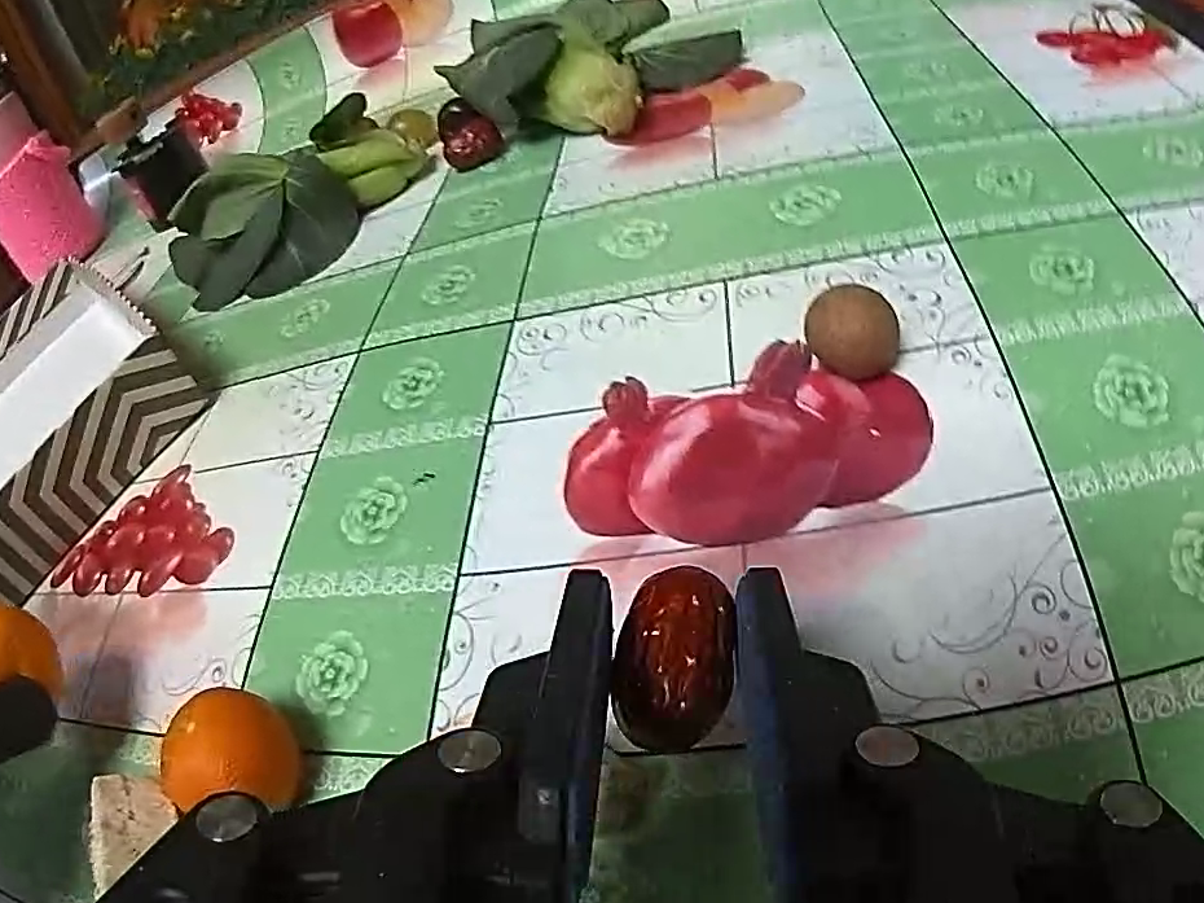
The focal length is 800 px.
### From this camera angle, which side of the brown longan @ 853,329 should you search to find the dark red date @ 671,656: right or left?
Left

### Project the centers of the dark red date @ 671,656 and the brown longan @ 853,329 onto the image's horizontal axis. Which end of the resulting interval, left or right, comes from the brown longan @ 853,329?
Right

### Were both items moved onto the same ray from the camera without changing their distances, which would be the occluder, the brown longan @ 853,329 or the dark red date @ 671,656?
The dark red date

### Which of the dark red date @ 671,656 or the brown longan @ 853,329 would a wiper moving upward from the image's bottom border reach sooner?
The dark red date

